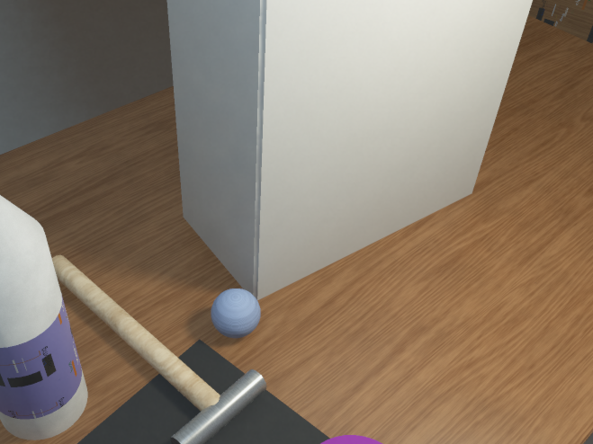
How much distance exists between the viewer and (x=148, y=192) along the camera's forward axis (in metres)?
0.96

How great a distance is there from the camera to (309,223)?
2.608ft

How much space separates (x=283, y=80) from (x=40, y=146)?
541 millimetres

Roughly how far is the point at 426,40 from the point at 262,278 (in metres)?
0.33

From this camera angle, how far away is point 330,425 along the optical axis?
711mm

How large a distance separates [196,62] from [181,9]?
0.180 ft

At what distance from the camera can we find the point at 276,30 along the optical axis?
58.6cm

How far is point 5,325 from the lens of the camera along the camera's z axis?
557 millimetres

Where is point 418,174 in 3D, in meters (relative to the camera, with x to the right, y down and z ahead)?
(0.159, -0.061, 0.877)

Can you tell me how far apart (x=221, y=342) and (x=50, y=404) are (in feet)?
0.66

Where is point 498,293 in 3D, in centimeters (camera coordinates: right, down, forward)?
(25.7, 9.1, 86.0)

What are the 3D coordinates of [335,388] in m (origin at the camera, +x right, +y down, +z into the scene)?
(0.043, 0.183, 0.744)

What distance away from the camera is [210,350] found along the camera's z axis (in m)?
0.77

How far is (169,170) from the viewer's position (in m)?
1.00

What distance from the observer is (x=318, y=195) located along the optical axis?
771 mm

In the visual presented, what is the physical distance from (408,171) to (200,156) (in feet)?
0.86

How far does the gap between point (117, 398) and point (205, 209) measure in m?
0.25

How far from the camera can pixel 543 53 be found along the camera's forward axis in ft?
4.34
